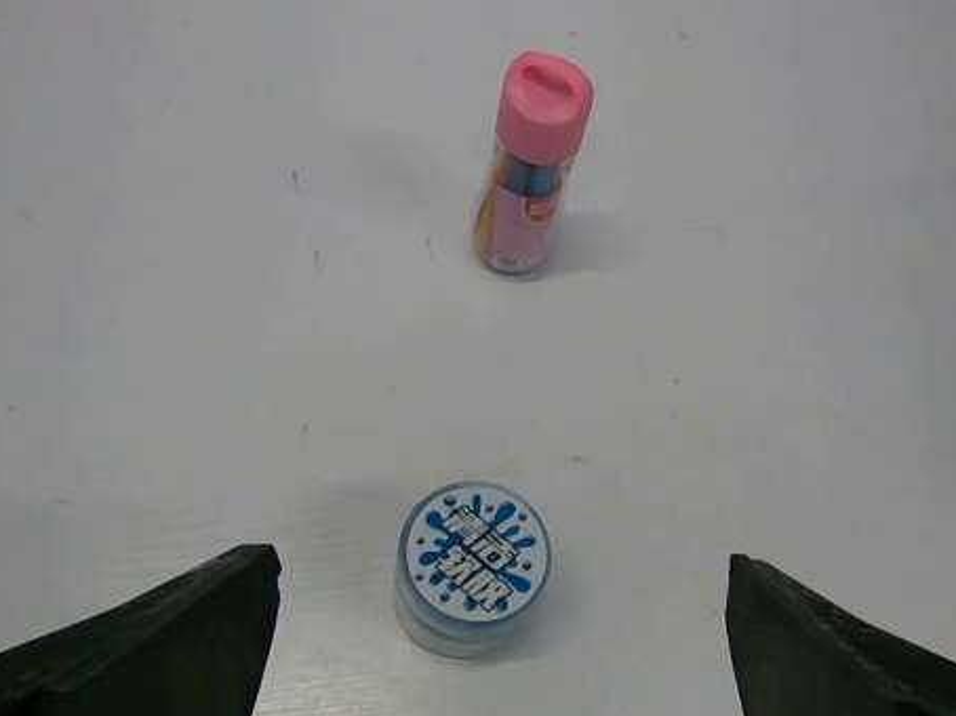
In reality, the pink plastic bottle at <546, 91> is 3.6 cm wide.
